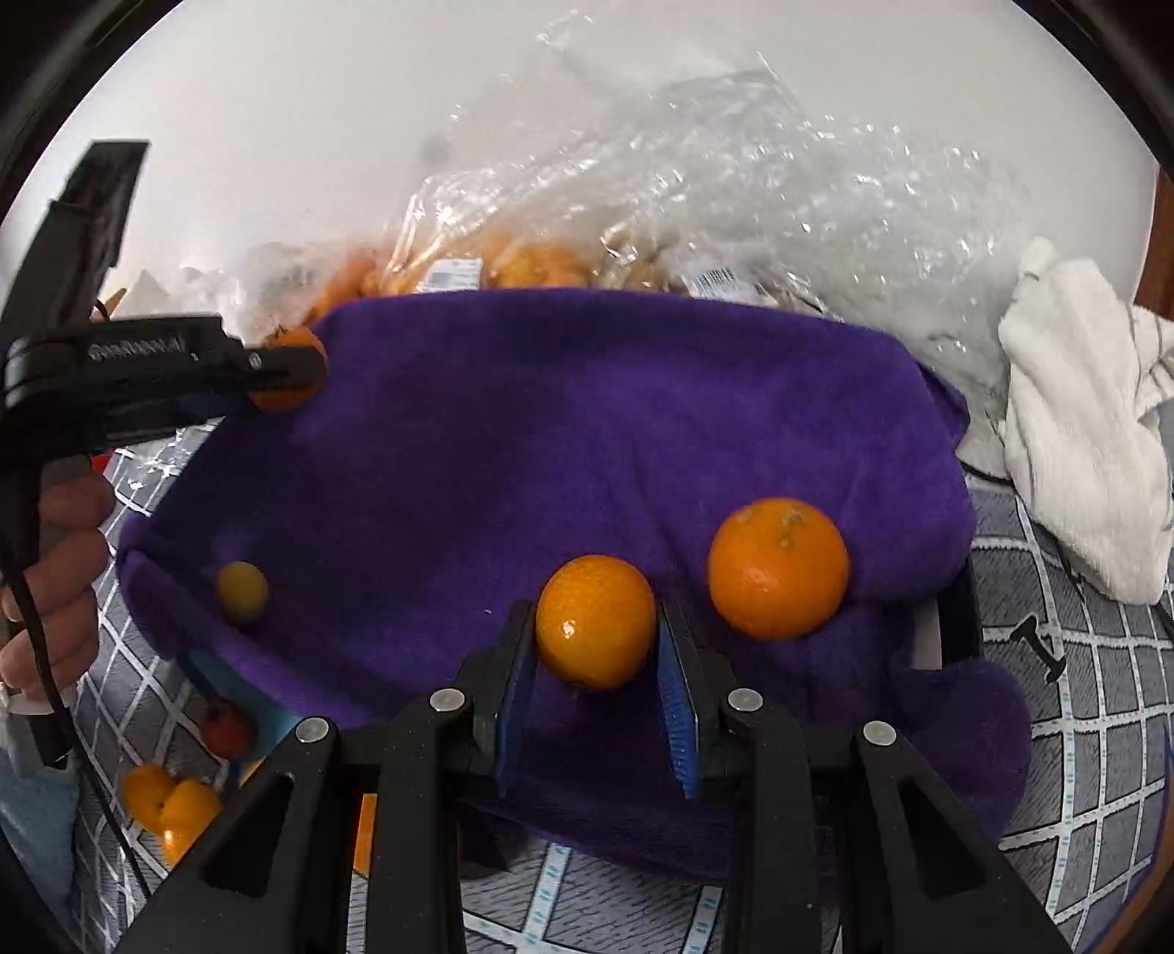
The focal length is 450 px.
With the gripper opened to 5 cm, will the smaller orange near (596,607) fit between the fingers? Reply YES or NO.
YES.
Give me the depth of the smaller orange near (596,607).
Approx. 10.3 cm.
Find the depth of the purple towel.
Approx. 19.2 cm.
